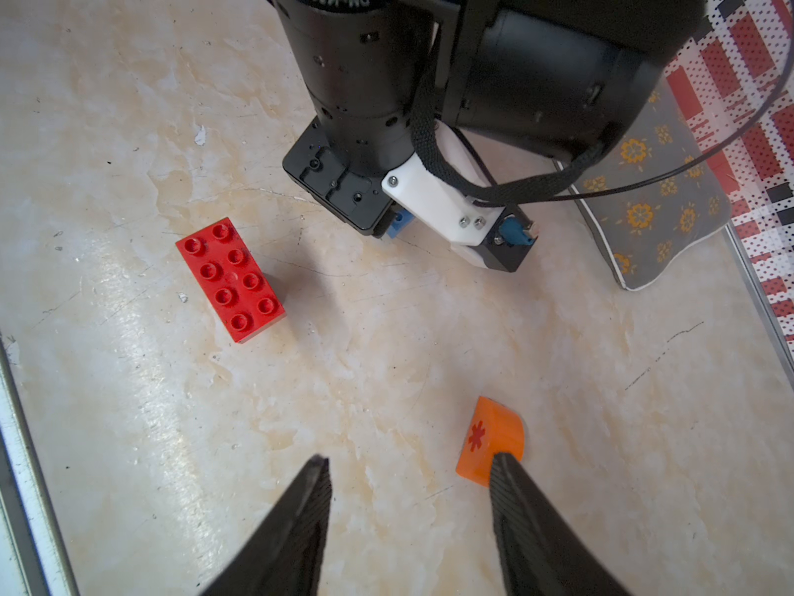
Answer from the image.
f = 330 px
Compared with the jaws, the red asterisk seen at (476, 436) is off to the right.
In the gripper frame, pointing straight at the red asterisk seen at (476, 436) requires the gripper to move down.
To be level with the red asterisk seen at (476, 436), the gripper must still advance 14 centimetres.
